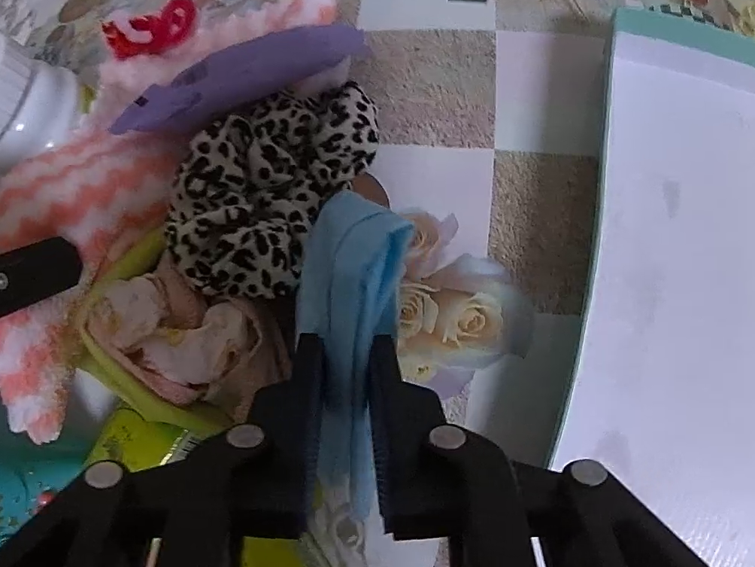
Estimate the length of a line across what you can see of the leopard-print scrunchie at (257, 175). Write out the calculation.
Actual size ≈ 8.1 cm
Edge pixels: (199, 289), (313, 97)
Size in pixels = √((313 - 199)² + (289 - 97)²) = 223 px
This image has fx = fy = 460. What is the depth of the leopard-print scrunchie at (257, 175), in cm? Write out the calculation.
Depth = focal length × actual size / size in pixels = 460 × 8.1 / 223 = 16.7 cm
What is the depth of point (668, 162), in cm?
14.6
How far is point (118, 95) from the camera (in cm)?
19.1
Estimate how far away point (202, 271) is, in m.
0.148
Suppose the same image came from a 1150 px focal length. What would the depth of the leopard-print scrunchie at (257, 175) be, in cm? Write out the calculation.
Depth = focal length × actual size / size in pixels = 1150 × 8.1 / 223 = 41.8 cm
